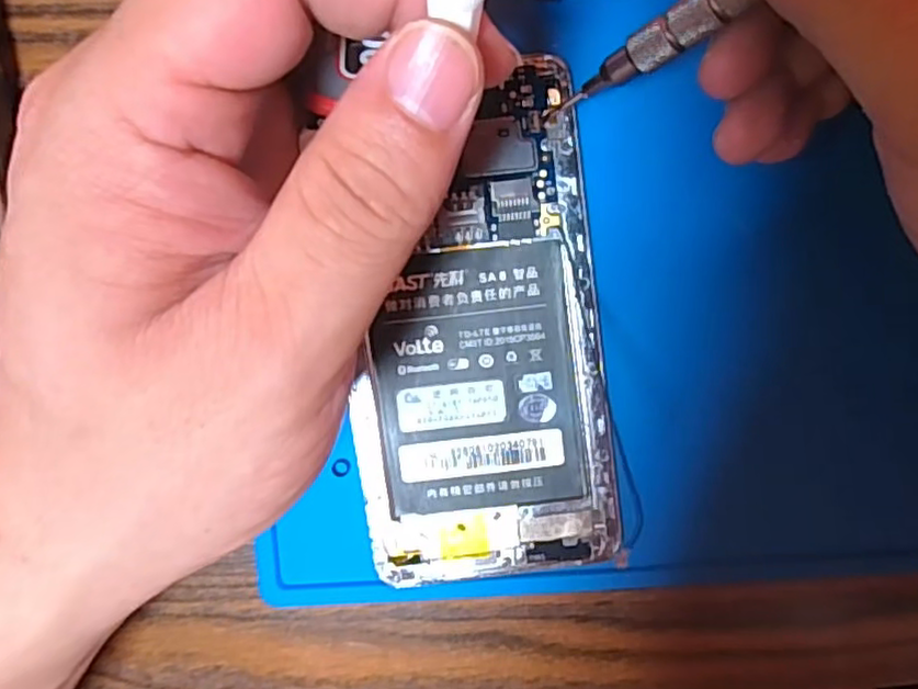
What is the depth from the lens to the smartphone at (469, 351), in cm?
19.7
